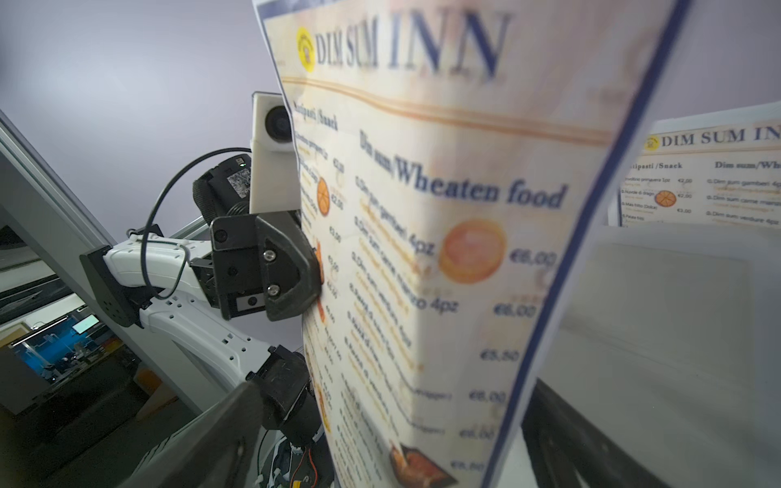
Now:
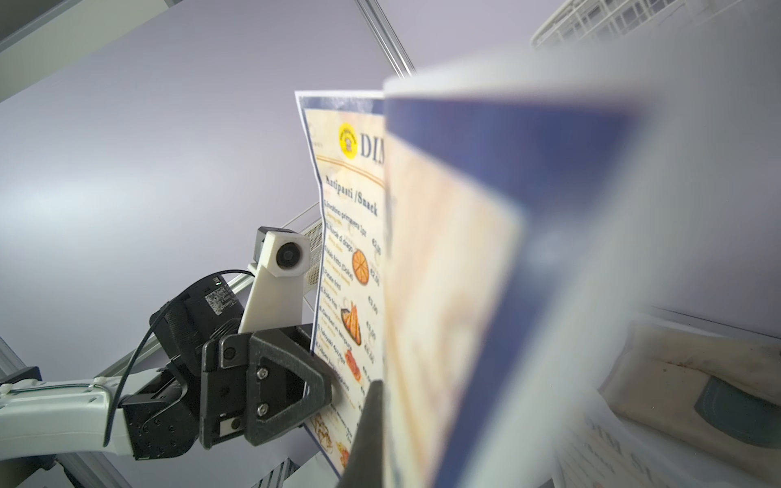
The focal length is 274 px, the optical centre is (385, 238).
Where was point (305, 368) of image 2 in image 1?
moved
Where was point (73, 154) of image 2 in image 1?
[134, 17]
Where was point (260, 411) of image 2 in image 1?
moved
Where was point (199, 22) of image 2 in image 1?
out of view
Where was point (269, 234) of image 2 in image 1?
moved
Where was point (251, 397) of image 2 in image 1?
moved
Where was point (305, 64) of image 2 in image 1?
out of view
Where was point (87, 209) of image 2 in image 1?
[150, 77]
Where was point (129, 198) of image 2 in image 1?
[190, 70]
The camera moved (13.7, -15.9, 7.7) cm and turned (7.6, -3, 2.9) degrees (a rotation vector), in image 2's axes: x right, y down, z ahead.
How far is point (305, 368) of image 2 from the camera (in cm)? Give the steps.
Same point in image 1: it moved, so can't triangulate
Estimated depth ≈ 16.2 cm
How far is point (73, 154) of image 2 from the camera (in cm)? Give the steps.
Same point in image 1: (134, 17)
Lens distortion: small, but non-square pixels can throw off triangulation
Estimated depth ≈ 56.2 cm
